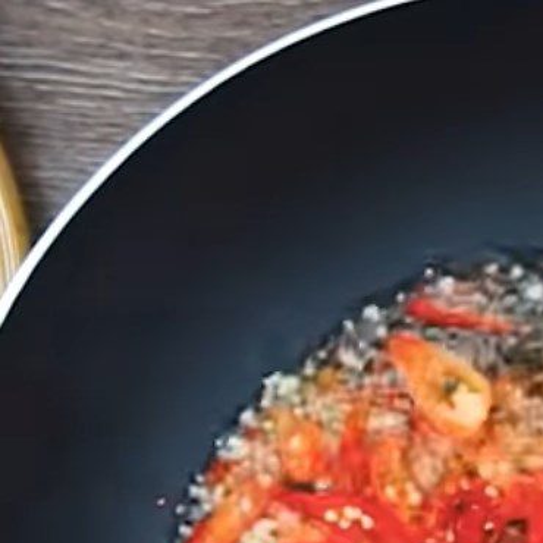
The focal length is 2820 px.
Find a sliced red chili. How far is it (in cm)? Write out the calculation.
Location: (455, 316)
Opposite edges: (404, 305), (512, 329)
Apparent size = √((512 − 404)² + (329 − 305)²) = 111 px
Actual size ≈ 2.9 cm
Distance = focal length × actual size / apparent size = 2820 × 2.9 / 111 = 73.7 cm
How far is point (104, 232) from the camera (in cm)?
71.1
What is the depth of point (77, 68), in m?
0.736
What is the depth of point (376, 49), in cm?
71.5
